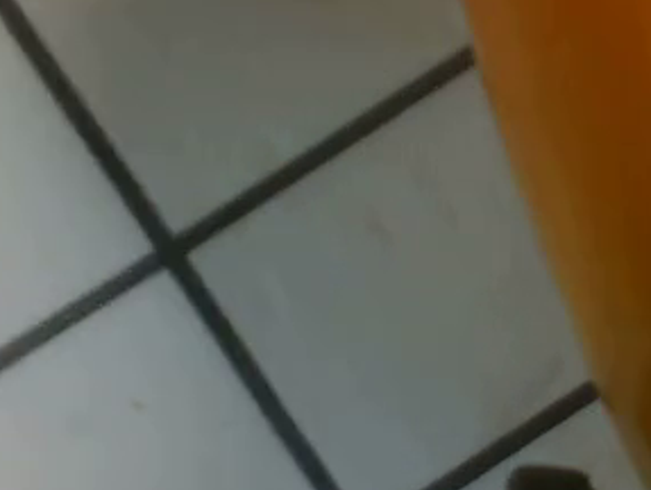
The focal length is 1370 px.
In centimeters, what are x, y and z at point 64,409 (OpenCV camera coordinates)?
(-2.8, 1.8, 15.3)

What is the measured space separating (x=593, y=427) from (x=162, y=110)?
0.193ft

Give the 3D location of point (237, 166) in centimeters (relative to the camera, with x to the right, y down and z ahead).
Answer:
(-1.0, -0.9, 15.2)

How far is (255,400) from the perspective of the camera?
0.152 m

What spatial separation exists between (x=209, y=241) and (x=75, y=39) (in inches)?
1.04

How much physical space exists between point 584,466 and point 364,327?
0.029m

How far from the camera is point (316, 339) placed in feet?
0.494

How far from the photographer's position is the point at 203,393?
15.2 centimetres

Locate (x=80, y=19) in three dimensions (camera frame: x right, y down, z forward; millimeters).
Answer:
(-26, -25, 155)

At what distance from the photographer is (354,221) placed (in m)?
0.151

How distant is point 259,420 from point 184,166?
0.029 metres

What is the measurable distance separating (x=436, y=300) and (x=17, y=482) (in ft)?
0.164

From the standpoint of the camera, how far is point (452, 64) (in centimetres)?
15.1

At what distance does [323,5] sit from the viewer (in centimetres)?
15.2

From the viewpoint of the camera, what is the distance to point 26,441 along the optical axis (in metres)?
0.154

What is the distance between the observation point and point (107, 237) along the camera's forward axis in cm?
15.3

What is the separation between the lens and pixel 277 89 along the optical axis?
152mm
